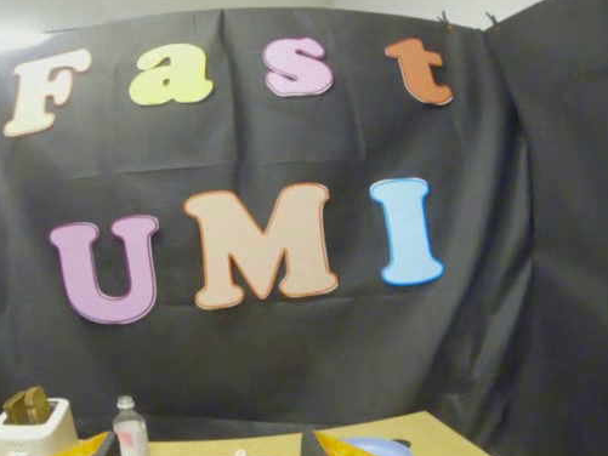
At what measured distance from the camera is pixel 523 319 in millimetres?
1013

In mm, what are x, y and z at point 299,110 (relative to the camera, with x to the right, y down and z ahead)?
(0, -355, 1014)

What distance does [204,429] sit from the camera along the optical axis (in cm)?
84.9

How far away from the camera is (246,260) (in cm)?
93.1

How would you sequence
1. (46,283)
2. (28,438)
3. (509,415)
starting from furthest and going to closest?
(509,415)
(46,283)
(28,438)

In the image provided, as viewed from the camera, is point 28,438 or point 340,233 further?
point 340,233

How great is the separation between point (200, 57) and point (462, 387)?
4.193ft

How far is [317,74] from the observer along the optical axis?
1.047 meters

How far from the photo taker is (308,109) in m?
1.019

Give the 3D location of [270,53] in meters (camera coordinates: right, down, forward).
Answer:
(-0.067, -0.574, 1.038)

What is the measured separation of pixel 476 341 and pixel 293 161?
0.746 m

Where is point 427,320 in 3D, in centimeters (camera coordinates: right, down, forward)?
(33.0, 26.0, 97.3)

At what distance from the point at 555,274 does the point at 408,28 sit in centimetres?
95.4

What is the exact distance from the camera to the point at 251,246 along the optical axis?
937 millimetres

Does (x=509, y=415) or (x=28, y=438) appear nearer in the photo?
(x=28, y=438)

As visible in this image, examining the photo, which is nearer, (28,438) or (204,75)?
(28,438)

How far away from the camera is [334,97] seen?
1037mm

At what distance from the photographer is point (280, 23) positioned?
1062 mm

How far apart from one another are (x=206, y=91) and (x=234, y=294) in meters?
0.612

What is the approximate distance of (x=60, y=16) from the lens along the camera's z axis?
158.8 cm

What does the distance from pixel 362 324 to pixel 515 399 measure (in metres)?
0.598

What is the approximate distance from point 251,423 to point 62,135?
101.1cm

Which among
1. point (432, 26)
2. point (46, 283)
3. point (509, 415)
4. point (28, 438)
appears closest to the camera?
point (28, 438)
